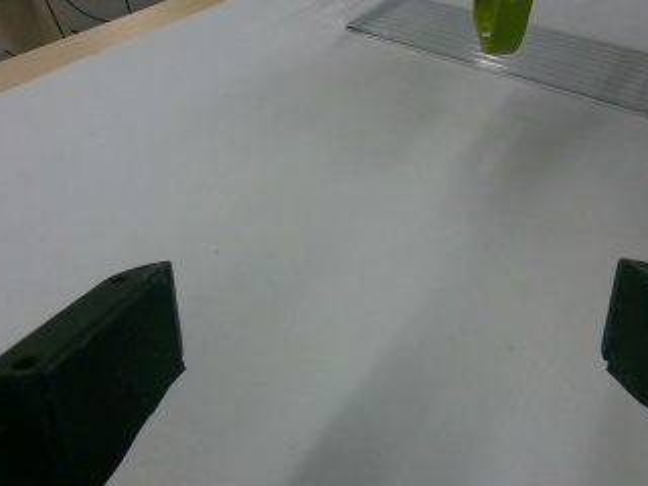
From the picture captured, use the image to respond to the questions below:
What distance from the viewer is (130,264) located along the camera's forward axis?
0.692 ft

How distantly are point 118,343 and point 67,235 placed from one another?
0.178 m

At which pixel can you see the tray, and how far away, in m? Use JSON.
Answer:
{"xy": [535, 55], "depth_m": 0.329}

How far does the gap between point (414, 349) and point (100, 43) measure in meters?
0.388

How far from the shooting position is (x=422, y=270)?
7.99 inches

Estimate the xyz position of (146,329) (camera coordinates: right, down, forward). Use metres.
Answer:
(-0.031, 0.015, 0.080)

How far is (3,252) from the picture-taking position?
21.8 centimetres

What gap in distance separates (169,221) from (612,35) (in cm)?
37.9

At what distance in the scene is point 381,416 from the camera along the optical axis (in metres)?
0.160

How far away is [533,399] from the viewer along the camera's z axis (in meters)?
0.160

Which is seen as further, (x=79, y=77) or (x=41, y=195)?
(x=79, y=77)

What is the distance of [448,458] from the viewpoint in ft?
0.488

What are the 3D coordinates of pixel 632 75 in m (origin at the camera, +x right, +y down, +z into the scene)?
(0.227, -0.123, 0.305)

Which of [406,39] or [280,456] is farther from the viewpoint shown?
[406,39]

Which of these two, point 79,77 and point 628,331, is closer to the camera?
point 628,331

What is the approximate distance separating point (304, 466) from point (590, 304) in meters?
0.139

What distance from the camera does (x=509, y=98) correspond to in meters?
0.298

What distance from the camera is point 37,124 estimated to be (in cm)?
28.7
